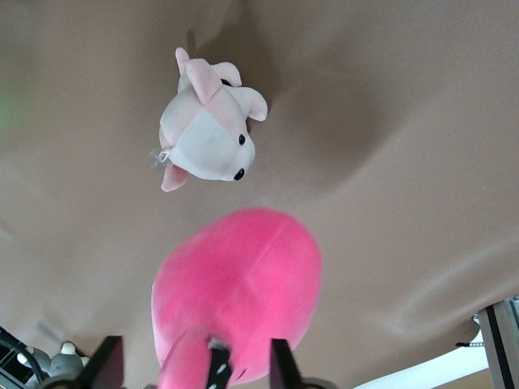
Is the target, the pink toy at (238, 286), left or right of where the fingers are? right
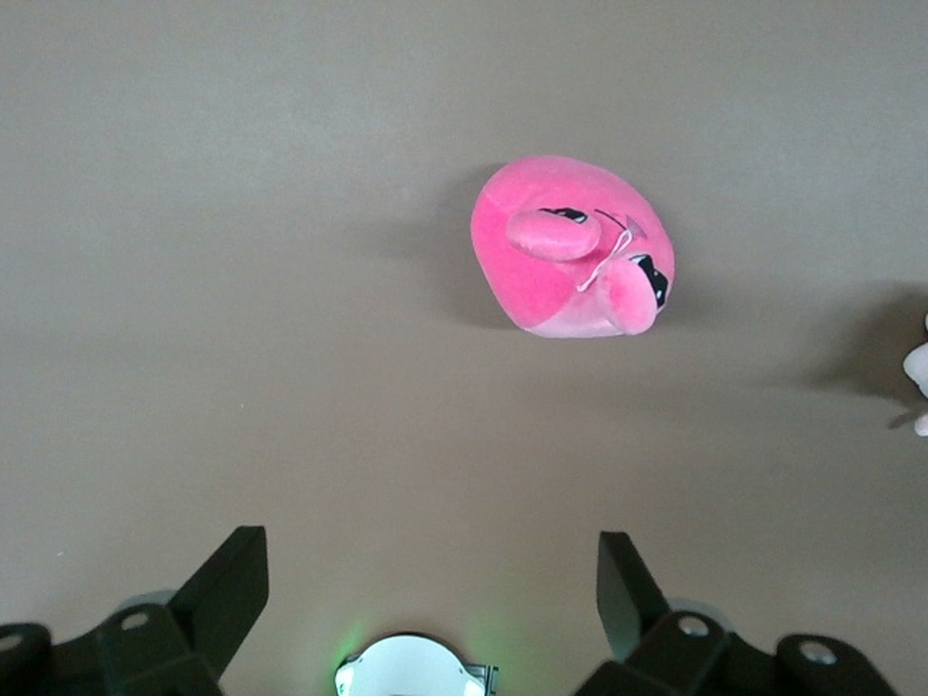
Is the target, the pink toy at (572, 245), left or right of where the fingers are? right
